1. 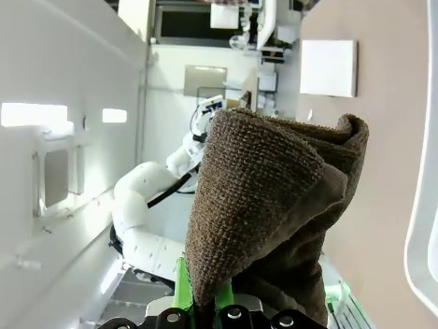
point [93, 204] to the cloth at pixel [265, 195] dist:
429 cm
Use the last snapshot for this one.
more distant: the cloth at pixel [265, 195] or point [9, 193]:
Point [9, 193]
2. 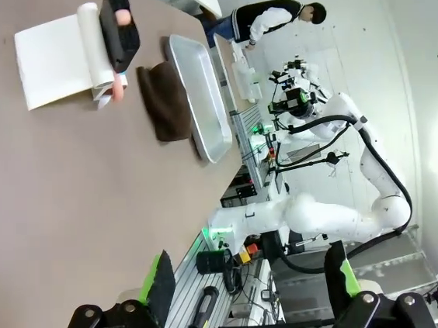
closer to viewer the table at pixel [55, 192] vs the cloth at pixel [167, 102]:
The table
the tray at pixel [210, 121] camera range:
85 cm
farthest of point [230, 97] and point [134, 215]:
Point [230, 97]
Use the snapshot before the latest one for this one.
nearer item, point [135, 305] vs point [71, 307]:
Point [71, 307]
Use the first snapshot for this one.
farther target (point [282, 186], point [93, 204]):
Point [93, 204]
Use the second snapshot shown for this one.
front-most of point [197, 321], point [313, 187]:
Point [197, 321]
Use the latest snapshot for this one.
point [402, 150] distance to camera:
320 cm
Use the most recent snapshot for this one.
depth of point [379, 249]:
344 cm
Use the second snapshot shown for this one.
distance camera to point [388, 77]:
300 cm
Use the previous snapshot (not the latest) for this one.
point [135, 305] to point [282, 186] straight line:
498 cm
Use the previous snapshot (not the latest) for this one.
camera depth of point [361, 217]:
54 cm
